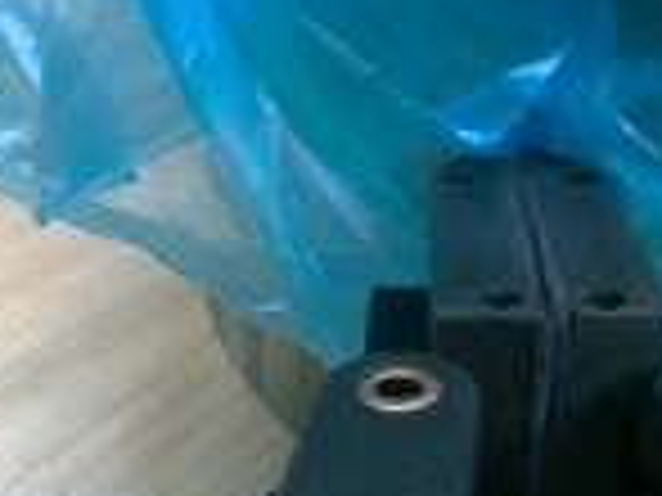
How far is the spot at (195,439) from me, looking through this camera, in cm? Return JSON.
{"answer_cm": 22.5}

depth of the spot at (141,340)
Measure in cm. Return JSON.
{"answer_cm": 23.8}

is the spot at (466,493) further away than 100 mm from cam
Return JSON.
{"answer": false}

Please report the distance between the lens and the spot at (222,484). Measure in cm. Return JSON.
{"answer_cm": 22.0}

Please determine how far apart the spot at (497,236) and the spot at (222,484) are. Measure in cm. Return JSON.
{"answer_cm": 14.3}

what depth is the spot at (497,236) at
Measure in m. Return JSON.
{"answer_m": 0.093}

